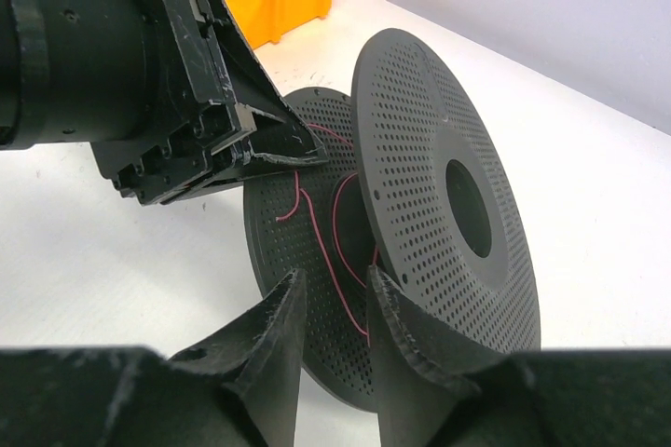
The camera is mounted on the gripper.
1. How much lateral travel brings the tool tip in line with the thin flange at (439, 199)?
About 4.7 cm right.
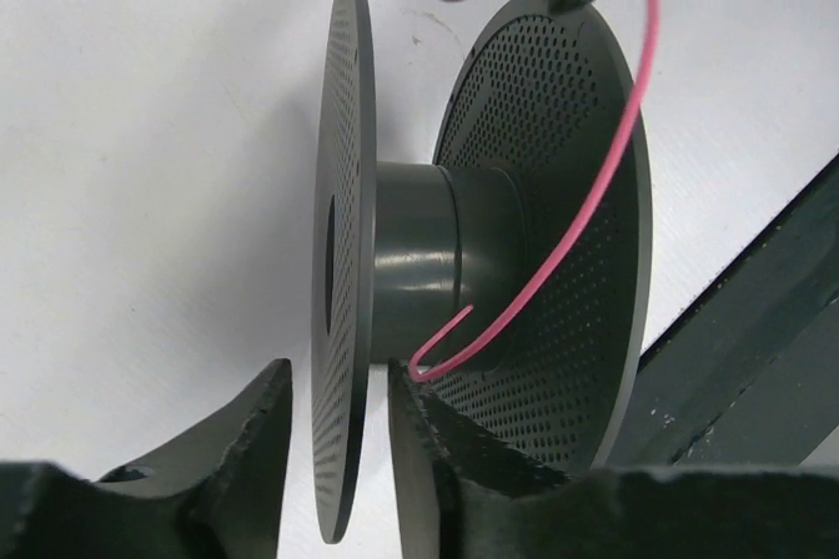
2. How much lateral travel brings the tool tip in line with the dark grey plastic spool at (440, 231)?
About 3.1 cm right.
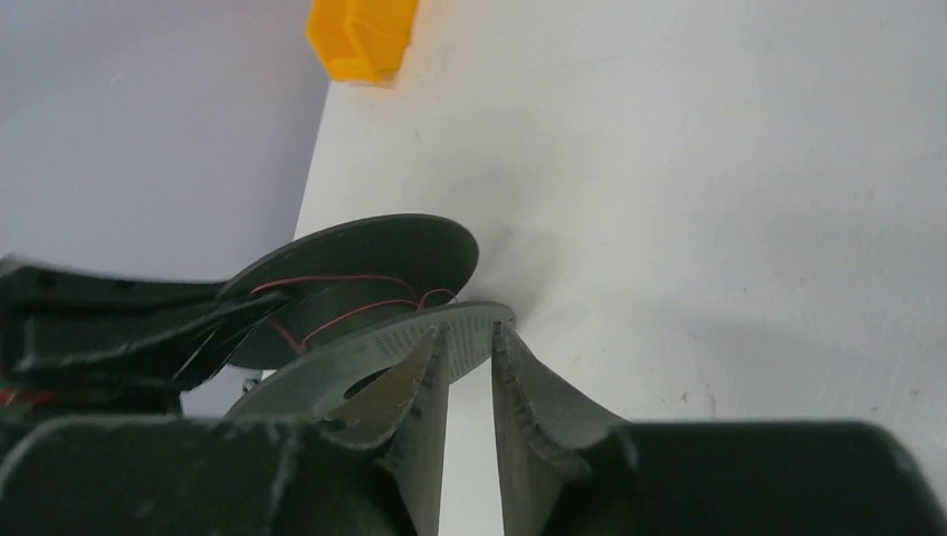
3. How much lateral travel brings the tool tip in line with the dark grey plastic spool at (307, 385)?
About 8.7 cm left.
